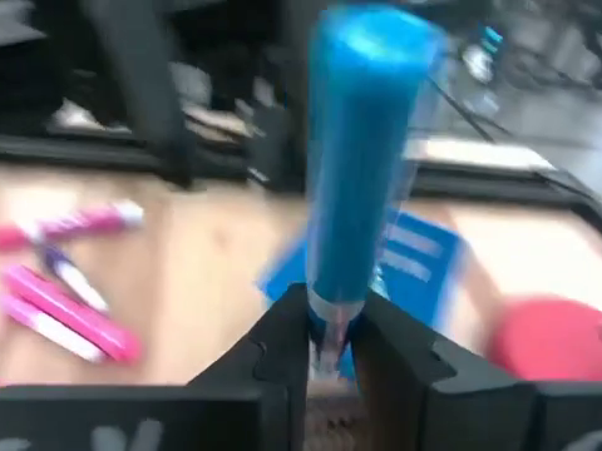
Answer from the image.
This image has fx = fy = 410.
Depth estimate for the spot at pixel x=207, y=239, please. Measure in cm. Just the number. 37.4
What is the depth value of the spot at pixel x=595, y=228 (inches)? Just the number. 19.8
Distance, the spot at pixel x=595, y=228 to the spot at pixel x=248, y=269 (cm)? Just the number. 43.2
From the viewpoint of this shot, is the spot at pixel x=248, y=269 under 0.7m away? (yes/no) Yes
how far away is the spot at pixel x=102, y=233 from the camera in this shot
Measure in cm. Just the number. 35.7
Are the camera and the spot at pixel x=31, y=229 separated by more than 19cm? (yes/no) Yes
